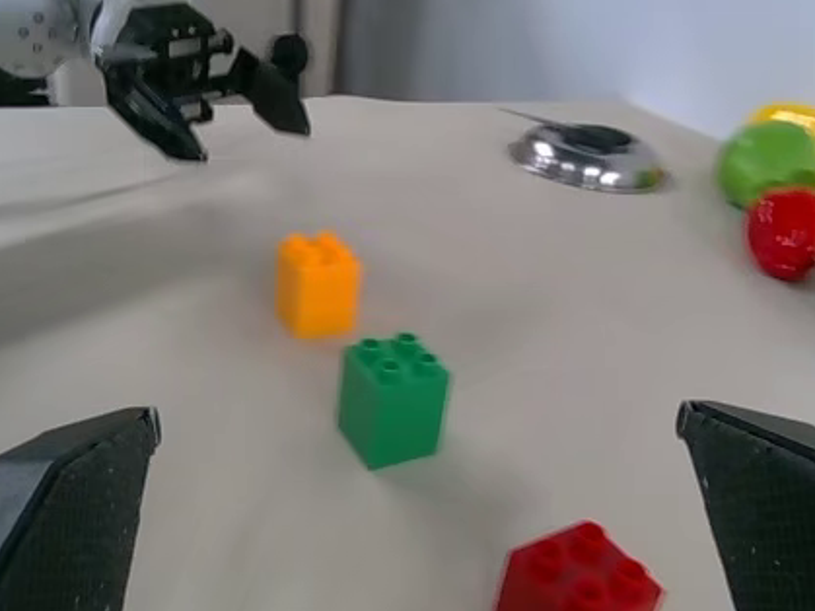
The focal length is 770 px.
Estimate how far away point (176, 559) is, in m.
0.243
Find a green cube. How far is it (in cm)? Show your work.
Position in the image: (391, 388)
Endpoints: (393, 337), (393, 464)
Size in pixels = 464 - 337 = 127 px
Physical size ≈ 5.0 cm
Depth = focal length * physical size / size in pixels = 770 * 5.0 / 127 = 30.3 cm
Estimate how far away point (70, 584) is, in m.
0.073
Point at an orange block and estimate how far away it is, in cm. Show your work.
Position in the image: (318, 271)
Endpoints: (318, 236), (318, 335)
Size in pixels = 335 - 236 = 99 px
Physical size ≈ 4.8 cm
Depth = focal length * physical size / size in pixels = 770 * 4.8 / 99 = 37.3 cm
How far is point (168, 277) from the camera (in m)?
0.408
